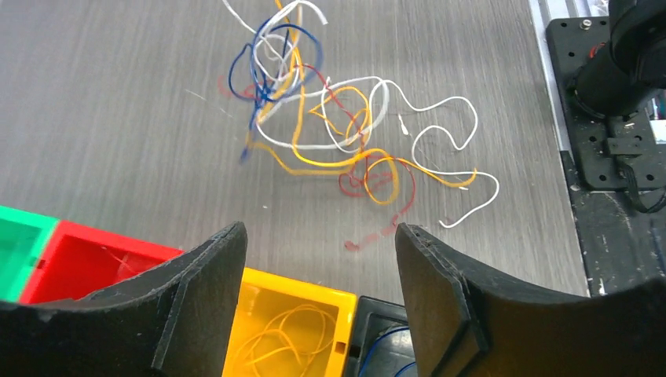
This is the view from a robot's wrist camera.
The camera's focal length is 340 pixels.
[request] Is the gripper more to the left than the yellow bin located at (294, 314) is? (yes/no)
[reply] no
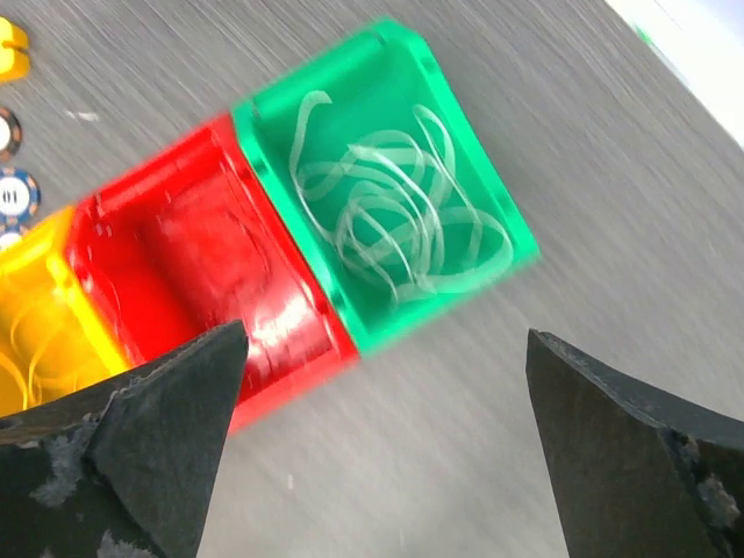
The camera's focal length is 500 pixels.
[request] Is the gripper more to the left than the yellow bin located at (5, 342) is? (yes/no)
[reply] no
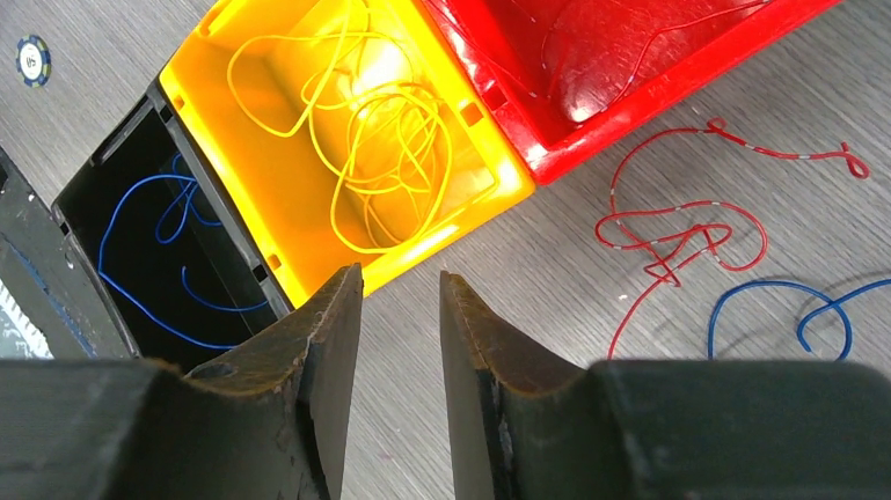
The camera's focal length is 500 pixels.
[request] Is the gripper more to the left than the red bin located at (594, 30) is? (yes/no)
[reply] yes
